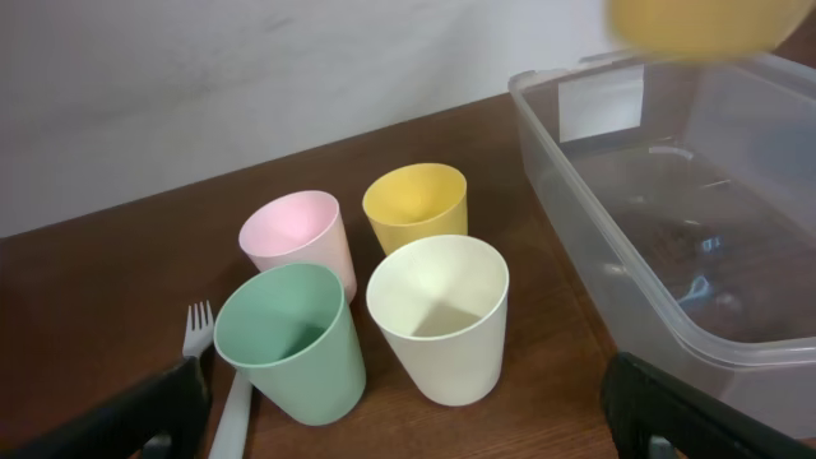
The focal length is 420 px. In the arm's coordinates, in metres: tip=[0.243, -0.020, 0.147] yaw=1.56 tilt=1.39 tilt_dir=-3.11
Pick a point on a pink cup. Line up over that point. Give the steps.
Pink cup: pixel (293, 231)
Going straight down, the gripper lands: below the picture
Error right in the picture ≈ -0.120 m
Error up in the picture ≈ 0.215 m
Picture right, in the arm's axes = (cos(yaw), sin(yaw)) = (cos(1.56), sin(1.56)) = (0.011, 1.000)
Picture up, in the arm's axes = (-sin(yaw), cos(yaw)) = (-1.000, 0.011)
Move = error right × picture right + error up × picture up = -0.120 × (0.011, 1.000) + 0.215 × (-1.000, 0.011) = (-0.216, -0.118) m
New position = tip + move = (0.243, -0.020) + (-0.216, -0.118) = (0.027, -0.138) m
Length of the move = √((-0.216)² + (-0.118)²) = 0.246 m
Lined up before the move (within 0.02 m)? 0.246 ≥ 0.02, so no
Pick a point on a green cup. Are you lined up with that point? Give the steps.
Green cup: pixel (287, 343)
Going straight down, the gripper lands: below the picture
Error right in the picture ≈ -0.117 m
Error up in the picture ≈ 0.129 m
Picture right, in the arm's axes = (cos(yaw), sin(yaw)) = (cos(1.56), sin(1.56)) = (0.011, 1.000)
Picture up, in the arm's axes = (-sin(yaw), cos(yaw)) = (-1.000, 0.011)
Move = error right × picture right + error up × picture up = -0.117 × (0.011, 1.000) + 0.129 × (-1.000, 0.011) = (-0.130, -0.116) m
New position = tip + move = (0.243, -0.020) + (-0.130, -0.116) = (0.113, -0.136) m
Length of the move = √((-0.130)² + (-0.116)²) = 0.174 m
Lined up (within 0.02 m)? 0.174 ≥ 0.02, so no
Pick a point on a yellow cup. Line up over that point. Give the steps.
Yellow cup: pixel (415, 203)
Going straight down, the gripper lands: below the picture
Error right in the picture ≈ -0.018 m
Error up in the picture ≈ 0.228 m
Picture right, in the arm's axes = (cos(yaw), sin(yaw)) = (cos(1.56), sin(1.56)) = (0.011, 1.000)
Picture up, in the arm's axes = (-sin(yaw), cos(yaw)) = (-1.000, 0.011)
Move = error right × picture right + error up × picture up = -0.018 × (0.011, 1.000) + 0.228 × (-1.000, 0.011) = (-0.228, -0.015) m
New position = tip + move = (0.243, -0.020) + (-0.228, -0.015) = (0.015, -0.035) m
Length of the move = √((-0.228)² + (-0.015)²) = 0.228 m
Lined up before the move (within 0.02 m)? 0.228 ≥ 0.02, so no
